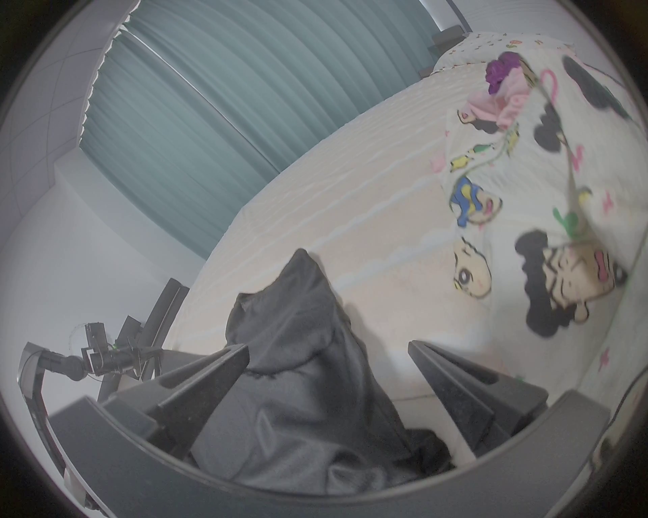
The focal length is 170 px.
> Between the spot at pixel x=394, y=211 and the spot at pixel x=302, y=231, what's the distance (m)? Just the number.
0.150
> What's the depth to the spot at pixel x=355, y=336 (m)? Just the number.
0.120
> How much extra depth does the spot at pixel x=394, y=211 have over the spot at pixel x=328, y=317 (m)? Just the number.
0.040
